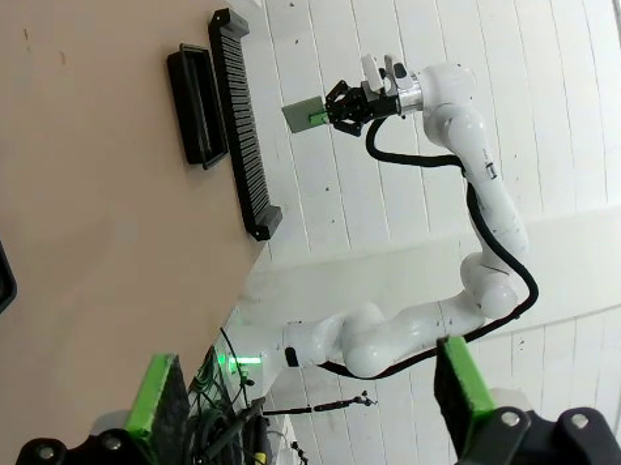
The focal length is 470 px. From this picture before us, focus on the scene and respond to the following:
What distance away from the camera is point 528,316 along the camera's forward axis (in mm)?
2179

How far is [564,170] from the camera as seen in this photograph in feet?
6.663

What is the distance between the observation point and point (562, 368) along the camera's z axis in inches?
90.64

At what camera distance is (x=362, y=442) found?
2.565m

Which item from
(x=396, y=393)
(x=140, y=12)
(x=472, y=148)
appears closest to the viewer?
(x=140, y=12)

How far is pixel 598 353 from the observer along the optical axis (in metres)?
2.247

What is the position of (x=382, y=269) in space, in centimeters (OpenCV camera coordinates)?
(33.5, 17.5, 218.7)

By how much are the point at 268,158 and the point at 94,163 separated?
1750 mm

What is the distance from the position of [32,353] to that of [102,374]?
0.323 ft

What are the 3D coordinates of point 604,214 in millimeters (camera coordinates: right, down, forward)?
(1445, -71, 2015)

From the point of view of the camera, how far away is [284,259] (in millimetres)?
2265

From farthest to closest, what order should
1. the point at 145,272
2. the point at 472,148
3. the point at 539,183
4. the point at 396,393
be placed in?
the point at 396,393 > the point at 539,183 > the point at 472,148 > the point at 145,272

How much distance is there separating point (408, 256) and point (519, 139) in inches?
30.05

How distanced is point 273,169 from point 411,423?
1.599 meters

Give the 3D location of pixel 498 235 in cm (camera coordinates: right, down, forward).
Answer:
(38.3, 0.9, 91.2)

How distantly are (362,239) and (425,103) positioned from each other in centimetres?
131.6

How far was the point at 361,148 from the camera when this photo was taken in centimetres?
209.1

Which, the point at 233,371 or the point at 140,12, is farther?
the point at 233,371

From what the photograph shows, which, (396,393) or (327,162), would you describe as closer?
(327,162)

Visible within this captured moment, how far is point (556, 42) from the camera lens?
1.875m

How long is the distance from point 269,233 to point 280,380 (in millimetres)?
1695

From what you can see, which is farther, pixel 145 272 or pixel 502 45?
pixel 502 45

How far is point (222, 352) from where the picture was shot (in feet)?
3.535
